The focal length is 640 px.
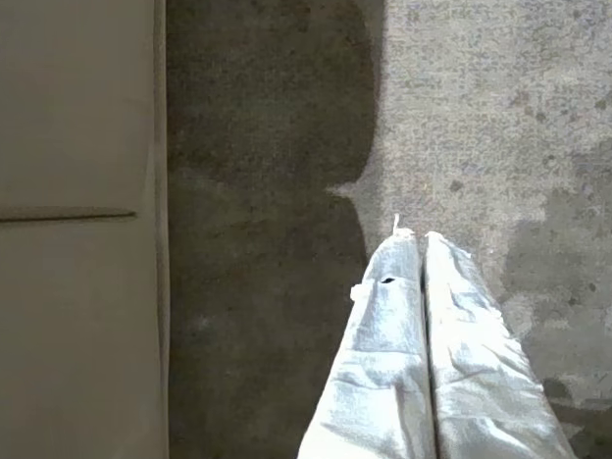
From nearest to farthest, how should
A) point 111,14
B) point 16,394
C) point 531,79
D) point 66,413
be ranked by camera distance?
point 16,394 < point 66,413 < point 111,14 < point 531,79

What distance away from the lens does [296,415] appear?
0.542 m

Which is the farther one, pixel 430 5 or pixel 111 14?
pixel 430 5

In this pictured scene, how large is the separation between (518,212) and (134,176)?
12.29 inches

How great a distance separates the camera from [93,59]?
0.287 metres

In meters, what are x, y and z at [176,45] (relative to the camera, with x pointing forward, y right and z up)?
(0.548, -0.105, 0.149)

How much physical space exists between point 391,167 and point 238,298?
17.0 centimetres

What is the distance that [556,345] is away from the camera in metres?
0.514

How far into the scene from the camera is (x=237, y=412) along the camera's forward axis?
1.804ft

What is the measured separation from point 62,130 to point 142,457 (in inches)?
7.16

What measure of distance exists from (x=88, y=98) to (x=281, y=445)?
1.191 feet

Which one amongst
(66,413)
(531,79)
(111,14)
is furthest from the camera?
(531,79)

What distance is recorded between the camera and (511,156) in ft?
1.687

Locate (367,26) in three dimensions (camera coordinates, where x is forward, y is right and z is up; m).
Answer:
(0.526, 0.051, 0.162)

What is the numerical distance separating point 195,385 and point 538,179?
1.113 feet

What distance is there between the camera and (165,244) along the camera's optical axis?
400 mm

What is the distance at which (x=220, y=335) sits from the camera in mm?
549

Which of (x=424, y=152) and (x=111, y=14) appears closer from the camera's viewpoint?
(x=111, y=14)

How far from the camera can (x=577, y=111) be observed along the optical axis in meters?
0.506

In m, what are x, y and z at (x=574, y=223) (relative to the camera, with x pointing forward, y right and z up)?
(0.509, 0.221, 0.005)

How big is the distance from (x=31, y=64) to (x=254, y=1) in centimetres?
33.1

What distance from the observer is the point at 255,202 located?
54.2 centimetres

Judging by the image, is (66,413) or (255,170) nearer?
(66,413)
